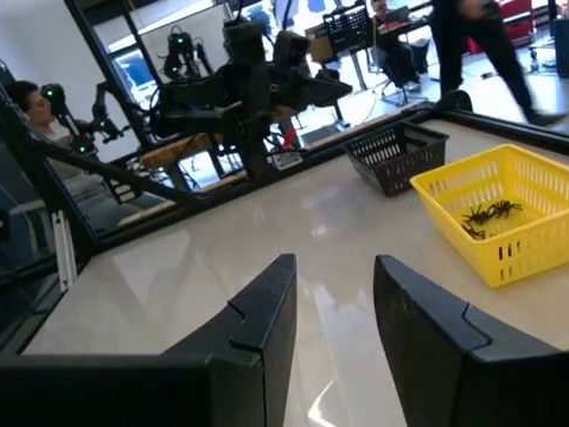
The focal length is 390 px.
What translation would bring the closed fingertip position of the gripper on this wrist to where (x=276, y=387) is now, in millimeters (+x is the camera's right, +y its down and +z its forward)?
(-18, 13, -40)

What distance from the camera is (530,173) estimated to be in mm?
359

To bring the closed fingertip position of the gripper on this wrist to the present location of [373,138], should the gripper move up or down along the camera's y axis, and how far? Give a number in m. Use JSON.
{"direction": "up", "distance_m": 0.147}

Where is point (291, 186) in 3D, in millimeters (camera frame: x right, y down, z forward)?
(13, -51, 740)

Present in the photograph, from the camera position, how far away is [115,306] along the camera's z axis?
1.868 feet

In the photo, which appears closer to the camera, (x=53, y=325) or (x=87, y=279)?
(x=53, y=325)

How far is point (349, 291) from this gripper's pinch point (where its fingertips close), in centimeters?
28.2

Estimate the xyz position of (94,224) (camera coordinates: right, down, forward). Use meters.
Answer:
(-0.414, 0.024, 0.860)

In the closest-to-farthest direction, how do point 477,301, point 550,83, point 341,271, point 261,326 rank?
point 261,326, point 477,301, point 341,271, point 550,83

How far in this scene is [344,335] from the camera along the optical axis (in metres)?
0.325

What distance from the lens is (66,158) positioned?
75.3cm

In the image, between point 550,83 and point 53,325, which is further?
point 550,83

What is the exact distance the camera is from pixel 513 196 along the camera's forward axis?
389mm

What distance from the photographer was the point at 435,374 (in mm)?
69

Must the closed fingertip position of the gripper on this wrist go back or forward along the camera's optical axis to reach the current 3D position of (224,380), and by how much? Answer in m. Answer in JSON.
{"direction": "back", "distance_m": 0.072}

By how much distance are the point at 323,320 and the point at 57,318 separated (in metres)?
0.468

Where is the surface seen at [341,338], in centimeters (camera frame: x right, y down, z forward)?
(4.9, 10.5, 32.1)

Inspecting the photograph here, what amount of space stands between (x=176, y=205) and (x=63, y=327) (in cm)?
34.2

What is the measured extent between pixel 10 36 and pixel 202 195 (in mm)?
3756

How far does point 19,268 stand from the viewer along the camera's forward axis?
2.849ft

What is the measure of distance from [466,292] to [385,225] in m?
0.165

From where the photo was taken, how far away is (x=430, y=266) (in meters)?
0.366

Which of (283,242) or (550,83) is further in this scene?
(550,83)

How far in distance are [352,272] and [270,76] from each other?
1.030 ft

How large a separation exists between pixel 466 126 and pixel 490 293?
19.16 inches

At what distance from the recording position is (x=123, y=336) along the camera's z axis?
19.12 inches

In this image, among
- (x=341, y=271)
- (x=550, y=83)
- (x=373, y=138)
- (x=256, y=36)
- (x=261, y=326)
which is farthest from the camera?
(x=550, y=83)
